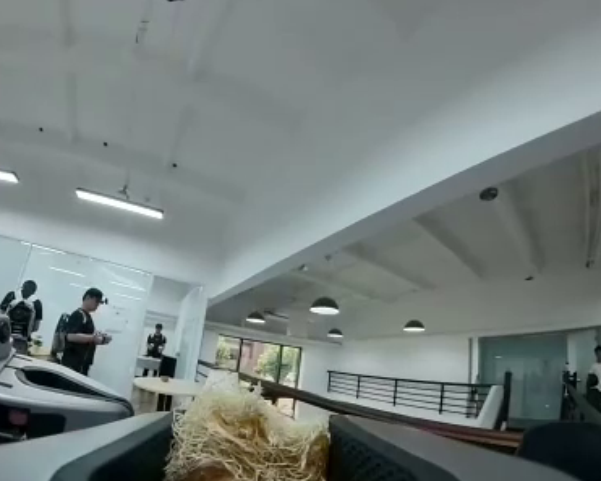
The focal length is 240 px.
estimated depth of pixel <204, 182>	12.1 ft
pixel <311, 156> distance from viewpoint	8.4 ft
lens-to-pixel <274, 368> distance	21.6 ft
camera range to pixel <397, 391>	19.3 ft
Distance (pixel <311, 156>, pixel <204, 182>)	6.3 ft
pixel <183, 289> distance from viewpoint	13.7 ft
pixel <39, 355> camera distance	5.9 ft
